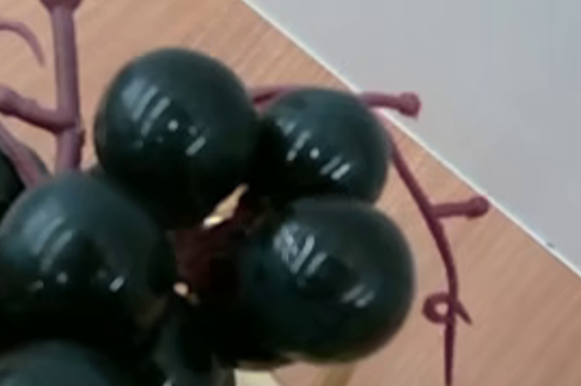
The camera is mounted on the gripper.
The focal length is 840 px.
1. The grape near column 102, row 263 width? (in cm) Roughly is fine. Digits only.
2
